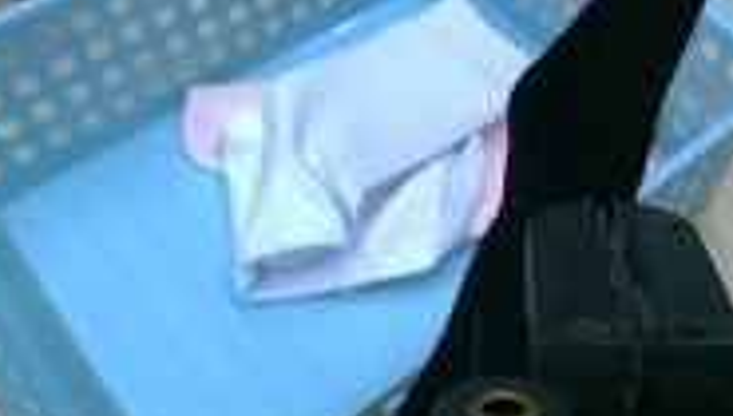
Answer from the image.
Is pixel (548,271) located more distant from the camera compared to pixel (61,318)?
1: No 2: Yes
=> 1
What is the distance between the camera and pixel (1,414)?
1: 601mm 2: 289mm 3: 1251mm
=> 2
From the camera, how far is pixel (311,93)?
1: 657mm 2: 379mm
=> 2
Less than 200mm between the lens and pixel (366,358)?
1: Yes 2: No
=> 2
Could you estimate how far pixel (358,251) is from the camera?
1: 147mm 2: 356mm 3: 229mm 4: 95mm
=> 2
What's the z-distance of pixel (548,366) from the camera?
1: 118mm 2: 270mm 3: 178mm 4: 78mm
=> 4
How distant is pixel (358,251) from pixel (1,414)?
1: 193mm 2: 395mm 3: 135mm 4: 276mm
=> 3
